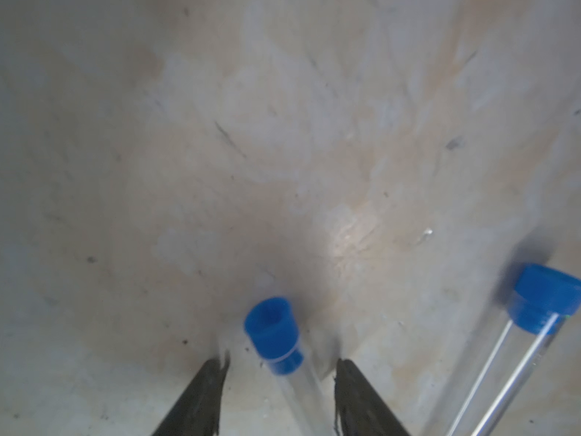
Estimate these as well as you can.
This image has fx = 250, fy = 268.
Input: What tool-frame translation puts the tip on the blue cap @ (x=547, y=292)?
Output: It needs 9.0 centimeters right, 3.5 centimeters up and 0.1 centimeters forward.
